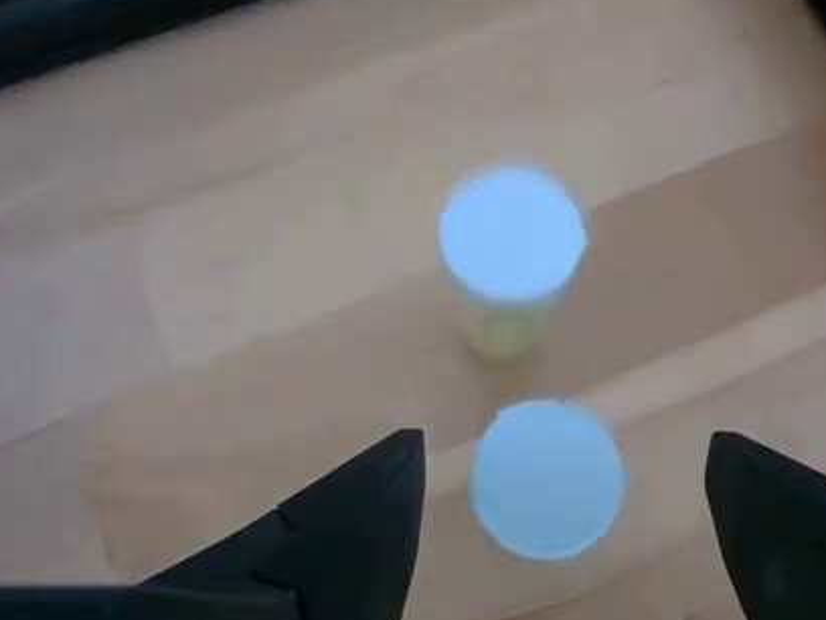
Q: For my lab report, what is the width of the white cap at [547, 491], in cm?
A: I'd put it at 2.5 centimeters.
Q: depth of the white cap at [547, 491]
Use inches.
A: Approximately 4.3 inches.
